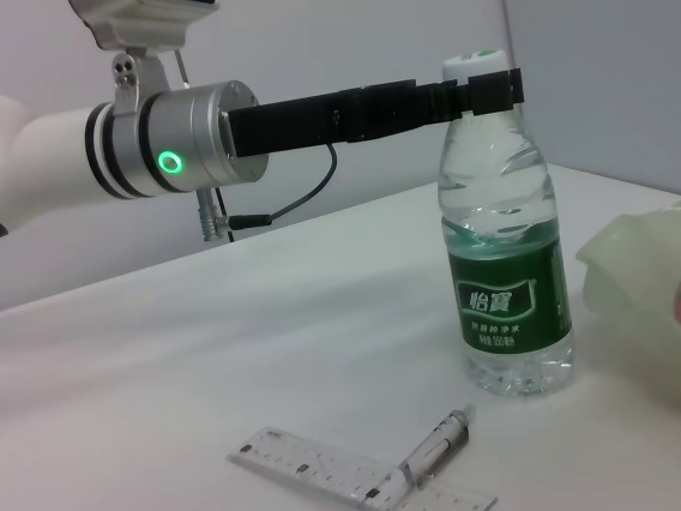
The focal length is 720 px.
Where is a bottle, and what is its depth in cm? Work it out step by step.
Pixel: (496, 192)
Opposite edges: (485, 113), (523, 394)
Span in the image = √((523 − 485)² + (394 − 113)²) = 284 px
Actual span ≈ 14.6 cm
Depth = focal length × actual span / span in the image = 720 × 14.6 / 284 = 37.0 cm
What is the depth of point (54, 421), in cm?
45.9
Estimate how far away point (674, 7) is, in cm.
58.3
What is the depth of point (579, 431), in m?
0.349
